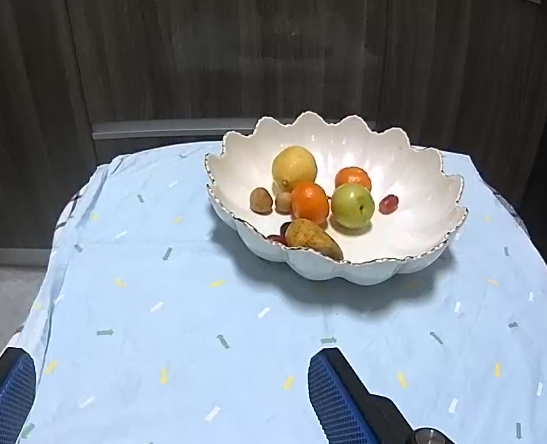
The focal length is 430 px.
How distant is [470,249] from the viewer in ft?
1.499

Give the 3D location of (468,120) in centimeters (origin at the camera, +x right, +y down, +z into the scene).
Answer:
(42.9, -21.5, 84.3)

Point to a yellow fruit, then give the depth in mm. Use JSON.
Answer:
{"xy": [294, 168], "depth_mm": 481}

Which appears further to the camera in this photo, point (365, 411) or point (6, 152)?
point (6, 152)

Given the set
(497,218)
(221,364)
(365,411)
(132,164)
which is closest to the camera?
(365,411)

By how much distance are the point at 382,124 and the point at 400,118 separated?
0.039 m

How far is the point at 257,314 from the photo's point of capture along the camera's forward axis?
0.374 metres

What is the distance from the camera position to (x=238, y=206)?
463 mm

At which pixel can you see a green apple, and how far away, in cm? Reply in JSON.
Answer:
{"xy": [351, 206], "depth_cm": 44.3}

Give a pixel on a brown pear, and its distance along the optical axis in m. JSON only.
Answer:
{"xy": [310, 235], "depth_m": 0.386}

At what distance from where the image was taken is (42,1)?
0.637 m

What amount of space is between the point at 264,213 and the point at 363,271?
0.528 feet

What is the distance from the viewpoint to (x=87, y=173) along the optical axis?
2.869ft

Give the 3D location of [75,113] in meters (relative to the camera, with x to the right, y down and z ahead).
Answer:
(-0.393, -0.227, 0.788)

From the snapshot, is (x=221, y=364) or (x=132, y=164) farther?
(x=132, y=164)

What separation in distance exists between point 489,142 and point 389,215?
0.548 m

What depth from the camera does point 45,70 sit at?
72.3 centimetres

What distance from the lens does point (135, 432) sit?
0.879 feet

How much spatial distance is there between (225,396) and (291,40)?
2.087ft

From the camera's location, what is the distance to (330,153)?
1.835 feet
